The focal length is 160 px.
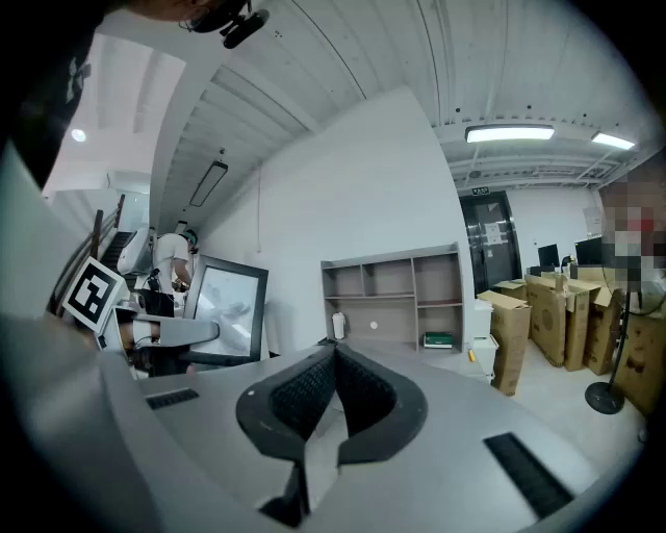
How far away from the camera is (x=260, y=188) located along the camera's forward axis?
1864 millimetres

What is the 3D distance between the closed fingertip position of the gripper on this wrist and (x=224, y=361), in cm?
17.7

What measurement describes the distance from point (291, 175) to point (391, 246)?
1321 millimetres

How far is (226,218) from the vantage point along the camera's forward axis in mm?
2450

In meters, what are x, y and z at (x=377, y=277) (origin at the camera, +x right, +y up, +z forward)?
(0.288, -0.075, 1.054)

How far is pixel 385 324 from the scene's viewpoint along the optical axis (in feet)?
3.333

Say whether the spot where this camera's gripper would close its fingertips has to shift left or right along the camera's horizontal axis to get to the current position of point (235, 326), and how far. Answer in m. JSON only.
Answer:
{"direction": "left", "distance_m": 0.139}

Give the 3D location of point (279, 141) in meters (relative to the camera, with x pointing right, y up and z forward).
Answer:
(-0.703, 1.584, 1.616)

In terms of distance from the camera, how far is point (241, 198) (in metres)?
2.143

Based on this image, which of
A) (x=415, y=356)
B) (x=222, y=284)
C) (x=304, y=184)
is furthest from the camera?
(x=304, y=184)

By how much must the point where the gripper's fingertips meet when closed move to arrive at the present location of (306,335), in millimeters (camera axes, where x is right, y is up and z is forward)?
(-262, -597, 1287)

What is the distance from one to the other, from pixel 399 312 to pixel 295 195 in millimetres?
1433

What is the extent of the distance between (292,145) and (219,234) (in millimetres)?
2189

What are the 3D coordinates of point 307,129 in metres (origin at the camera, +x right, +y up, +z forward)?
(-0.321, 1.594, 1.477)

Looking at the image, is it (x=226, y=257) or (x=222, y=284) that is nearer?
(x=222, y=284)

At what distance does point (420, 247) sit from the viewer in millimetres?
918

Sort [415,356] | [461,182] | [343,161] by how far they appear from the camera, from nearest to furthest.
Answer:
[415,356]
[343,161]
[461,182]

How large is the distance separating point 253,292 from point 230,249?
8.528 feet

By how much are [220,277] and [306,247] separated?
1.210 m

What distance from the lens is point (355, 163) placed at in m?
1.159

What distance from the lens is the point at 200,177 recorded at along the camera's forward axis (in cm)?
182.8

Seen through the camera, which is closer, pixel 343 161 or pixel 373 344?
pixel 373 344

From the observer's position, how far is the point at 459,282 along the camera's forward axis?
717 millimetres

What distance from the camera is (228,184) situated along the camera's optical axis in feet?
7.334

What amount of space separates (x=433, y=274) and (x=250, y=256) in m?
2.019

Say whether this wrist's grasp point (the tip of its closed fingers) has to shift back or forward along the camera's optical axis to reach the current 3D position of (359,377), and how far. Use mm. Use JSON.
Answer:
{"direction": "back", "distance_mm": 24}
